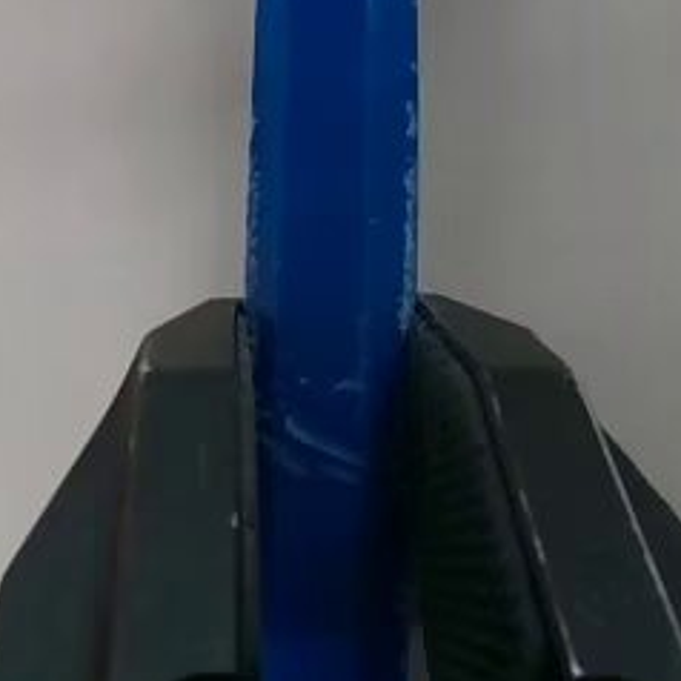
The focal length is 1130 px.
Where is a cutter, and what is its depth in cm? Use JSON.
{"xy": [333, 230], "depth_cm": 9.3}
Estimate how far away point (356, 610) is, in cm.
8.7
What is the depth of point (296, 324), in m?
0.09
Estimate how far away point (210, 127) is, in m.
0.11
